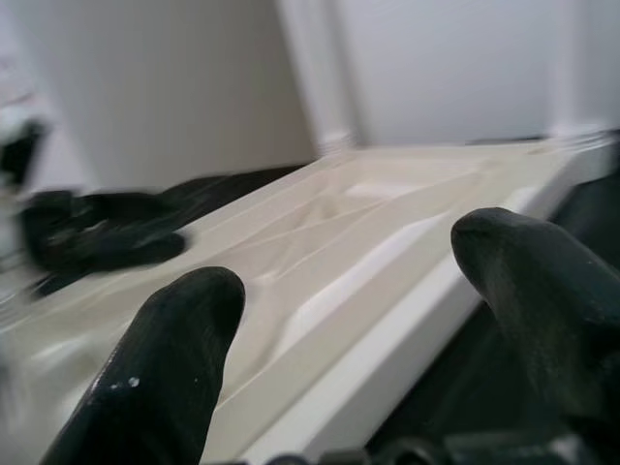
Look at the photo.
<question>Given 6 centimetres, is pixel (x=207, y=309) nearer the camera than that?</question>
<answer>No.</answer>
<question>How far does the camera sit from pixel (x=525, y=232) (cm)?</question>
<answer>Approx. 8 centimetres.</answer>
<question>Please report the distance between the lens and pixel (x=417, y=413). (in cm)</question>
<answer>Approx. 21 centimetres.</answer>
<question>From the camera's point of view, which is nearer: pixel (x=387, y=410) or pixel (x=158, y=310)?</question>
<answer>Pixel (x=158, y=310).</answer>
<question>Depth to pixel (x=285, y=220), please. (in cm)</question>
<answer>Approx. 49 centimetres.</answer>
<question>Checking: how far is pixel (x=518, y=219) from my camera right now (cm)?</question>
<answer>Approx. 8 centimetres.</answer>
